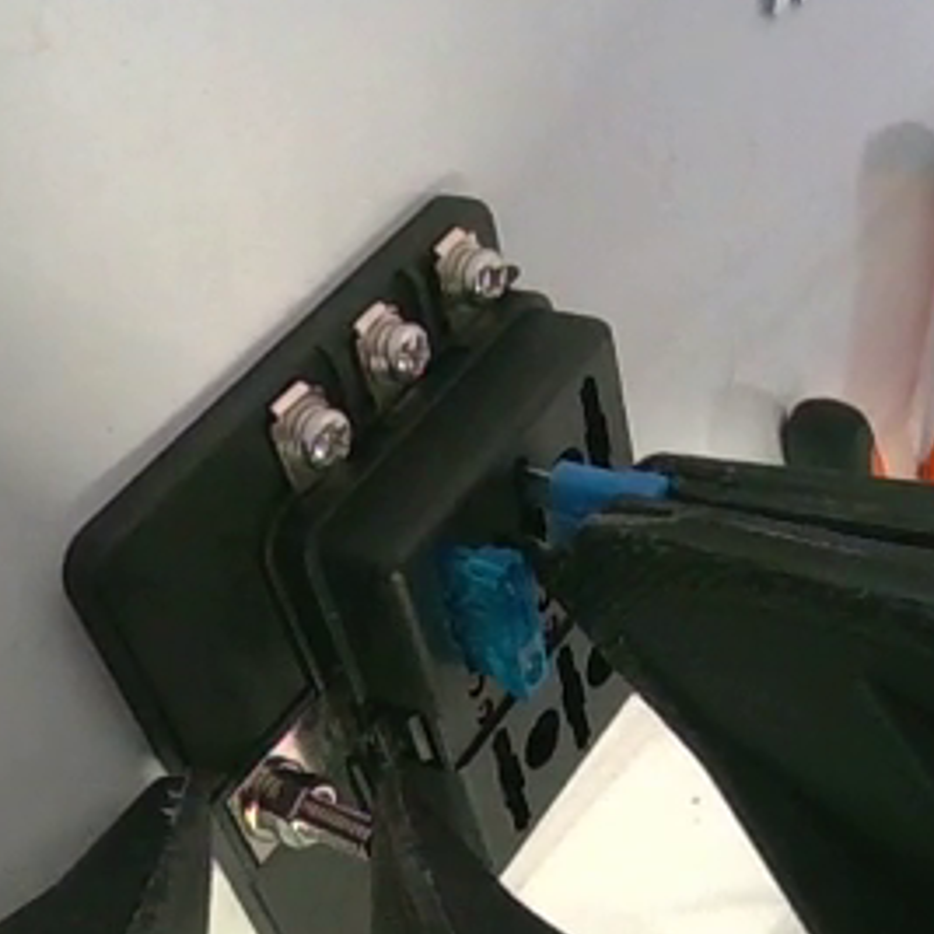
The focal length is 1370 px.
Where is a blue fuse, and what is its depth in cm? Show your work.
Location: (491, 599)
Edge pixels: (485, 546), (504, 688)
Span in pixels = sqrt((504 - 485)**2 + (688 - 546)**2) = 143 px
Real span ~ 1.6 cm
Depth = focal length * real span / span in pixels = 1370 * 1.6 / 143 = 15.3 cm
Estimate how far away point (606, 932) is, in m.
0.259
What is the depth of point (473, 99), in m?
0.162
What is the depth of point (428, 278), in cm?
15.6
